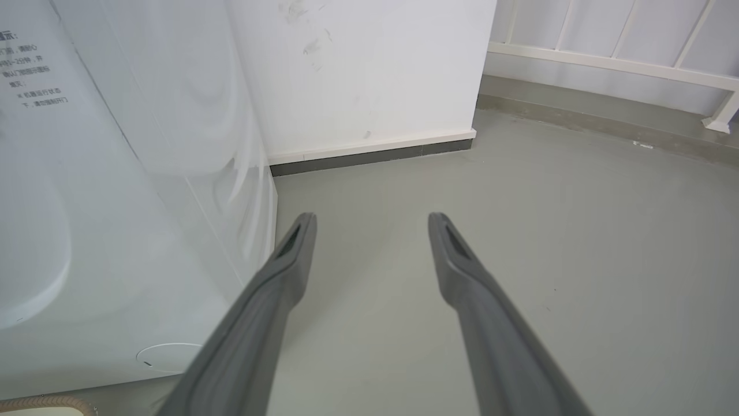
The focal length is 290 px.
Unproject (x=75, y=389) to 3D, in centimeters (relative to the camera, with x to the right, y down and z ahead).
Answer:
(-47.5, 30.0, 43.1)

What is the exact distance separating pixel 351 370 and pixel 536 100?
130.5cm

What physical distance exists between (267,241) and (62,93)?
491mm

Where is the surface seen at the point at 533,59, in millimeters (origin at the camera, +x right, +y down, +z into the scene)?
(782, -683, 1319)

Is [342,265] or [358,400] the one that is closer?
[358,400]

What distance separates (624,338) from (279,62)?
3.210ft

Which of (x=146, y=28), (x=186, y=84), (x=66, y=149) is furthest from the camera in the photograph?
(x=186, y=84)

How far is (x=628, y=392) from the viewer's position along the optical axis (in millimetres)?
444

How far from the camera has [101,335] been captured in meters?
0.351

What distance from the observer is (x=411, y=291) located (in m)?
0.605

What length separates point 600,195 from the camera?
0.814m

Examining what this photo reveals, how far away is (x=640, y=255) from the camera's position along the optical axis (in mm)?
651

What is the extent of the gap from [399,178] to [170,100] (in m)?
0.694

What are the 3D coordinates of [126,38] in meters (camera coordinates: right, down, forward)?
(-0.199, -0.138, 0.226)

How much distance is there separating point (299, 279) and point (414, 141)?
90.0cm

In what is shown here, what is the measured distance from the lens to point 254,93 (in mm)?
786

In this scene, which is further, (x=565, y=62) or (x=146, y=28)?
(x=565, y=62)

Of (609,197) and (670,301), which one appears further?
(609,197)

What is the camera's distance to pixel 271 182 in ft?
2.749

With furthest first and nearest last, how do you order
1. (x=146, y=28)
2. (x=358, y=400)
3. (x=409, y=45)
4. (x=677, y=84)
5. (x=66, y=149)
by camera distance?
(x=677, y=84) → (x=409, y=45) → (x=358, y=400) → (x=146, y=28) → (x=66, y=149)

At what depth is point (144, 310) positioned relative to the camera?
336mm

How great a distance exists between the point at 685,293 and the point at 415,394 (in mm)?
621

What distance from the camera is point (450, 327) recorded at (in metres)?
0.543
